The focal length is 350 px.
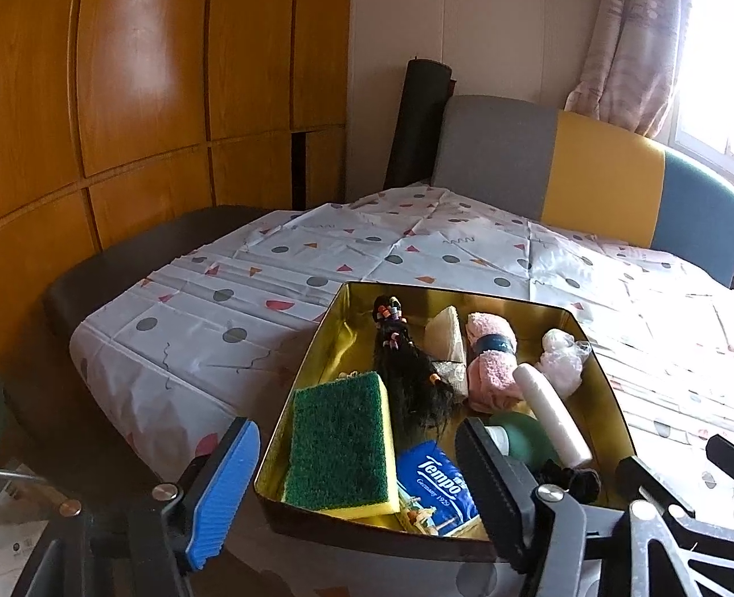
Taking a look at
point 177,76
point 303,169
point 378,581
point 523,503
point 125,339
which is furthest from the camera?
point 303,169

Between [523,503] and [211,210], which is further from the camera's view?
[211,210]

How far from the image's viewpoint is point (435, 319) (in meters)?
0.366

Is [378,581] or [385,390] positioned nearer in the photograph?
[378,581]

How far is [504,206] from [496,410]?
0.890 m

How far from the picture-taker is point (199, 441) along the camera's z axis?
0.256m

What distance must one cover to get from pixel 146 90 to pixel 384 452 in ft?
2.980

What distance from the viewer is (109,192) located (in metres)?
0.625

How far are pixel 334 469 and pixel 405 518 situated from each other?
56mm

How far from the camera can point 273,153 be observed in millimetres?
1108

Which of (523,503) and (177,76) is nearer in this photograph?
(523,503)

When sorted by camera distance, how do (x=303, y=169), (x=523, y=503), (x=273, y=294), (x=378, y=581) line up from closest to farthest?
(x=523, y=503) → (x=378, y=581) → (x=273, y=294) → (x=303, y=169)

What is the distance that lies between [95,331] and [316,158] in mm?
1121

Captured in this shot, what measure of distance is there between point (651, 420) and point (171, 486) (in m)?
0.443

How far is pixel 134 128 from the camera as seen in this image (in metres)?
0.627

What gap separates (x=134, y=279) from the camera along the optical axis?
0.504 metres

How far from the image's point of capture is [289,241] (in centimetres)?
63.0

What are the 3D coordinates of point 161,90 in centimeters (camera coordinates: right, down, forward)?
(-50.0, -53.3, 64.7)

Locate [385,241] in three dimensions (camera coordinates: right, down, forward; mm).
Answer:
(35, -106, 641)

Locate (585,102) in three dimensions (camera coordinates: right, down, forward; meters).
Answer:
(0.761, -0.702, 0.909)

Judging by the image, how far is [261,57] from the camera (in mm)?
890

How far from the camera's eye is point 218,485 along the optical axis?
0.075m

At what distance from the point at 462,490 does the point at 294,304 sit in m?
0.315
